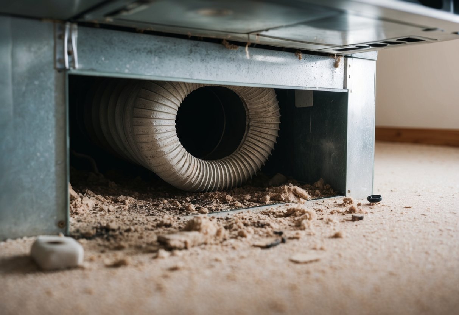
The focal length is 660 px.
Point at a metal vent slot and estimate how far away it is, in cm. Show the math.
Pixel: (352, 49)
Edges: (333, 50), (369, 47)
Apparent size = √((369 - 333)² + (50 - 47)²) = 36 px
Actual size ≈ 3.7 cm
Distance = focal length × actual size / apparent size = 660 × 3.7 / 36 = 67.8 cm
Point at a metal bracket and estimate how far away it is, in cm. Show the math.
Pixel: (66, 45)
Edges: (65, 23), (66, 68)
Apparent size = √((66 - 65)² + (68 - 23)²) = 45 px
Actual size ≈ 3.8 cm
Distance = focal length × actual size / apparent size = 660 × 3.8 / 45 = 55.7 cm
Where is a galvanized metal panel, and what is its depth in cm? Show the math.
Pixel: (199, 62)
Edges: (78, 49), (342, 77)
Apparent size = √((342 - 78)² + (77 - 49)²) = 265 px
Actual size ≈ 24.9 cm
Distance = focal length × actual size / apparent size = 660 × 24.9 / 265 = 62.0 cm
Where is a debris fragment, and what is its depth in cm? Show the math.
Pixel: (182, 239)
Edges: (157, 241), (206, 238)
Apparent size = √((206 - 157)² + (241 - 238)²) = 49 px
Actual size ≈ 4.0 cm
Distance = focal length × actual size / apparent size = 660 × 4.0 / 49 = 53.9 cm
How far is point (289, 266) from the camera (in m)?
0.51
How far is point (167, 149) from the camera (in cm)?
68.9
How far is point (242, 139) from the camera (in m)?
0.78
